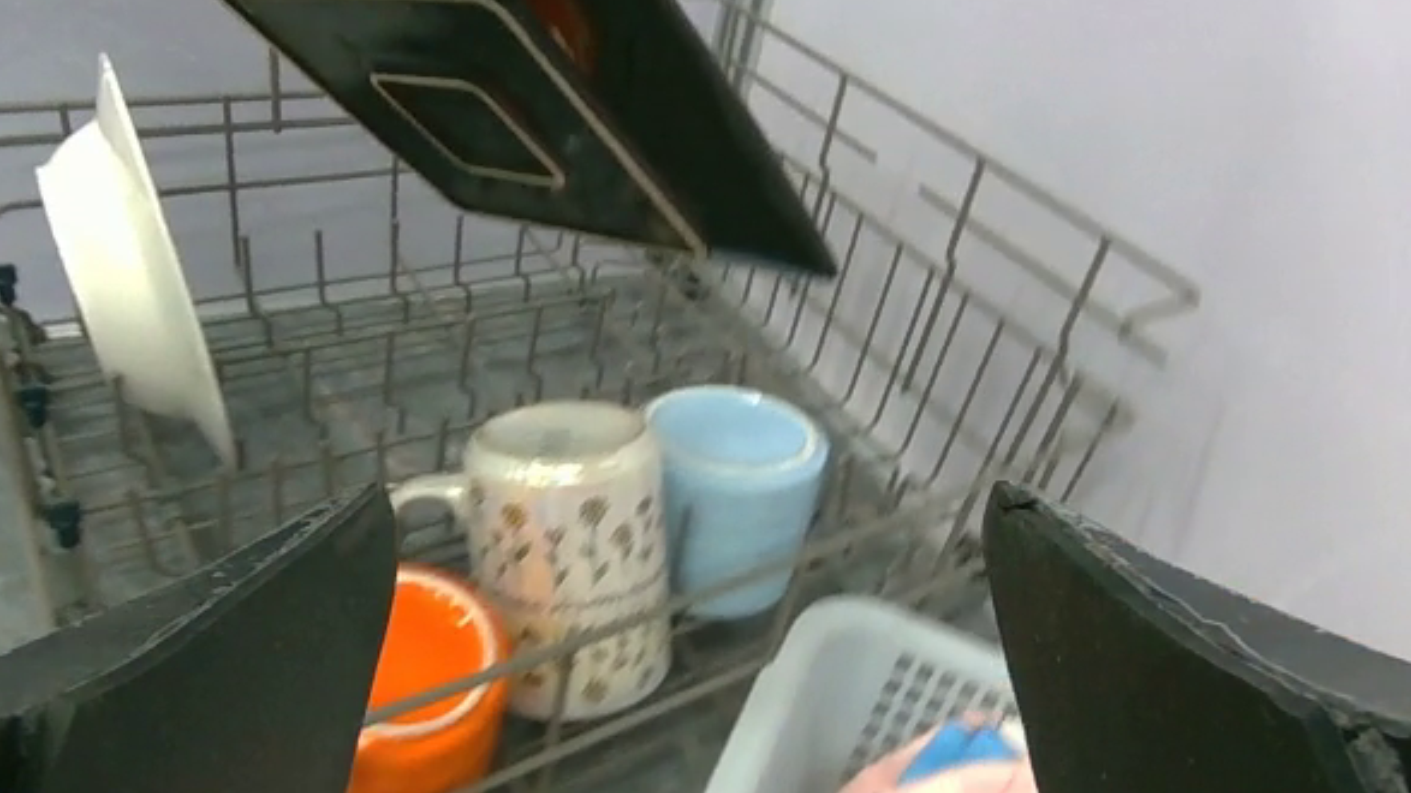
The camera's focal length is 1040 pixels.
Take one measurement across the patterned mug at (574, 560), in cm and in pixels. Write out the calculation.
Real size ≈ 14.1 cm
Edges: (492, 417), (650, 690)
Apparent size = sqrt((650 - 492)^2 + (690 - 417)^2) = 315 px
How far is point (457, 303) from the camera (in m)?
0.776
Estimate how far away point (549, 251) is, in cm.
82.6
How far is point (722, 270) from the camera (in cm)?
82.3
